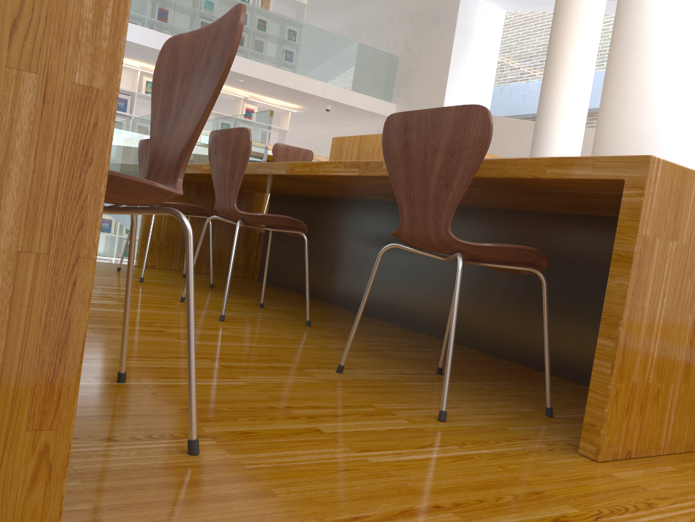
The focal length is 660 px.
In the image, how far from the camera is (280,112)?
1109 cm

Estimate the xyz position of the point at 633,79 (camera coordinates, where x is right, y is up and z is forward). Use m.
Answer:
(1.06, 0.67, 2.44)

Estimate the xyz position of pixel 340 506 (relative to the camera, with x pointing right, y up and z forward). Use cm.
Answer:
(-1, -33, 89)

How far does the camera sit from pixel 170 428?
1100 mm

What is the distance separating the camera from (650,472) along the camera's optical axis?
4.19ft

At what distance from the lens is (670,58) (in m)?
2.37

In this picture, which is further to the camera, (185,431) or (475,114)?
(475,114)

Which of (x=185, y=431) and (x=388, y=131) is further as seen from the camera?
(x=388, y=131)

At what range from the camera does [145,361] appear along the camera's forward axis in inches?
61.1

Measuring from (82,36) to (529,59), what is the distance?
899cm

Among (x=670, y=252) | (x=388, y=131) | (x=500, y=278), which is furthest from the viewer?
(x=500, y=278)

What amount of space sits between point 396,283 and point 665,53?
1405mm

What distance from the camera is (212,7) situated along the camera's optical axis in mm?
8785

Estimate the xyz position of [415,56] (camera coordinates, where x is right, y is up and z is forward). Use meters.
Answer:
(1.05, 3.15, 10.20)

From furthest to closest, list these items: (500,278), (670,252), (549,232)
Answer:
(500,278), (549,232), (670,252)

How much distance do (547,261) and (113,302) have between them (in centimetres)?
154

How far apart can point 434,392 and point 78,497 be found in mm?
1059

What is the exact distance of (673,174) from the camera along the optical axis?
1312 mm

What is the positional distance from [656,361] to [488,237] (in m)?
1.26

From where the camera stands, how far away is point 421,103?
32.7 ft

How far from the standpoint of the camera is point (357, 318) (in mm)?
1737

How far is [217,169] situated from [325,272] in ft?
3.75

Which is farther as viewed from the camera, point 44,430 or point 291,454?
point 291,454
